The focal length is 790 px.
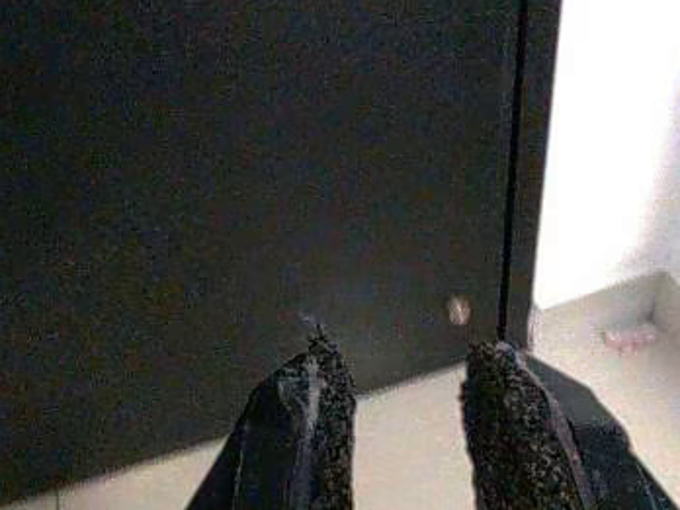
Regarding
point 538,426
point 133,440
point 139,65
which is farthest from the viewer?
point 133,440

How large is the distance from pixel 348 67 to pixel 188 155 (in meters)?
0.158

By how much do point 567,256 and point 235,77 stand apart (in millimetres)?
487

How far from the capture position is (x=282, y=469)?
0.259 ft

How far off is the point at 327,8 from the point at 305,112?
94mm

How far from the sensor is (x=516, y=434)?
0.088 m

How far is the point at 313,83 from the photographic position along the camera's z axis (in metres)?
0.689

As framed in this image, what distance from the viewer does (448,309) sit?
0.930 m

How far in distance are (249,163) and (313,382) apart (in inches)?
25.06

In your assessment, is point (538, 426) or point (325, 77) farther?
point (325, 77)

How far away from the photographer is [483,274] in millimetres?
912

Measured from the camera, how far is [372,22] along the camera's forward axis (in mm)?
671

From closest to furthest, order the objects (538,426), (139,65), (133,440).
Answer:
(538,426) < (139,65) < (133,440)

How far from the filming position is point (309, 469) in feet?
0.265

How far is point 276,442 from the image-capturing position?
83 mm

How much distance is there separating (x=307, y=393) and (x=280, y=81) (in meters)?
0.609

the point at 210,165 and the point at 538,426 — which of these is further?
the point at 210,165

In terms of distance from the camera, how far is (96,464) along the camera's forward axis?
91.0 cm

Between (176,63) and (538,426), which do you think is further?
(176,63)

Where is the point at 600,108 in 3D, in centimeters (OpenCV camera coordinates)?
(27.1, -15.3, 83.5)

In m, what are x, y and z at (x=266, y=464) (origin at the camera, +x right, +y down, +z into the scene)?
(-0.008, 0.021, 0.080)

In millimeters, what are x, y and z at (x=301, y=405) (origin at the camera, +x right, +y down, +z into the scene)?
(-4, 17, 89)

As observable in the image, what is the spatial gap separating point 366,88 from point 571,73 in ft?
0.747
